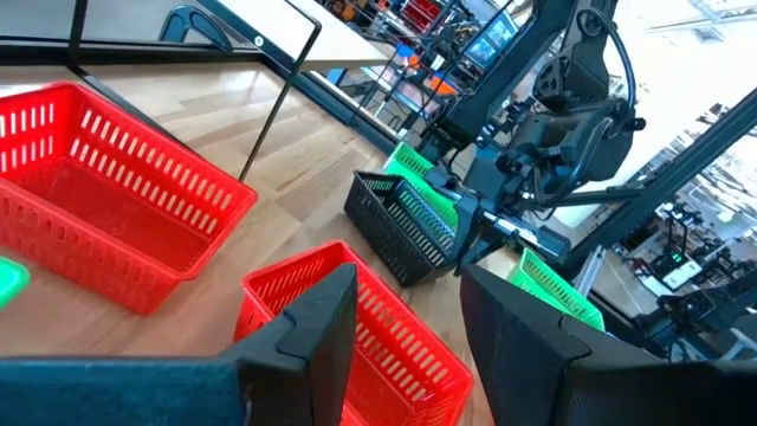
1. Moving the bright green basket located at (19, 272) which way, right or left, would make it less off-centre in the picture?
right
2. To move the bright green basket located at (19, 272) closer to the middle of the picture, which way would it have to go, right or left?
right
